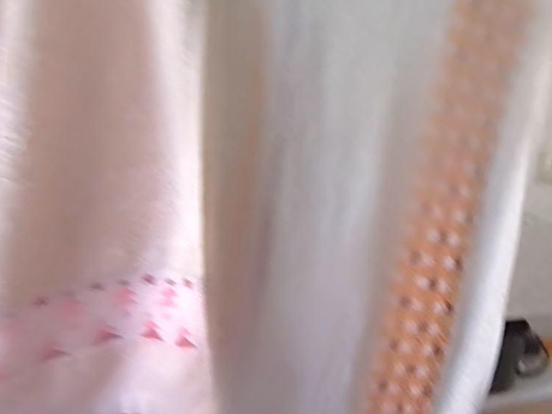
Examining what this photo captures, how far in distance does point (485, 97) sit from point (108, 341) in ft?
1.059

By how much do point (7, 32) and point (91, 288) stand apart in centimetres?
14.5

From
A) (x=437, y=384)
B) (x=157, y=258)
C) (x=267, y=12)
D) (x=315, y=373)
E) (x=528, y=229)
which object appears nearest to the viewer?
(x=267, y=12)

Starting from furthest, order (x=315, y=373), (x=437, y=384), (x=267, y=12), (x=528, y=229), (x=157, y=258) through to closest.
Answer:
(x=528, y=229) > (x=437, y=384) > (x=315, y=373) > (x=157, y=258) > (x=267, y=12)

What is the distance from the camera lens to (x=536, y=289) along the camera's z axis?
1153mm

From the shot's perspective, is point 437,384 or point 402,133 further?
point 437,384

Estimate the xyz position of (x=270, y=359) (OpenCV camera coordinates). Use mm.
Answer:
(-2, 117, 342)

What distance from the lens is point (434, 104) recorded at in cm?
31.8

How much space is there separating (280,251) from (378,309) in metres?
0.097

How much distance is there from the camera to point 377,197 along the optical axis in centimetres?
32.4

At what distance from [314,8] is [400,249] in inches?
7.29

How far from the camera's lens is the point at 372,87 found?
307 millimetres

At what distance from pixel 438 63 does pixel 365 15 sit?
0.066 meters

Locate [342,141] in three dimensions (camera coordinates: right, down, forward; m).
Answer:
(0.048, -0.047, 0.310)

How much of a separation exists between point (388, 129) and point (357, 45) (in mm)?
63

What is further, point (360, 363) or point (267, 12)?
point (360, 363)

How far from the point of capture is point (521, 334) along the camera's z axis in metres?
0.527

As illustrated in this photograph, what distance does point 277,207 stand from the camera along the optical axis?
12.26 inches

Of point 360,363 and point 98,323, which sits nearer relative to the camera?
point 98,323

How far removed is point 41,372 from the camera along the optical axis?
0.966 feet

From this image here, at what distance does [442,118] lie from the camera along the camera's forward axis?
1.057ft

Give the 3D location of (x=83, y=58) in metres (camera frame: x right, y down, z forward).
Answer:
(-0.098, -0.078, 0.252)

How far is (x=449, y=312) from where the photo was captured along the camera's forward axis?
366 mm
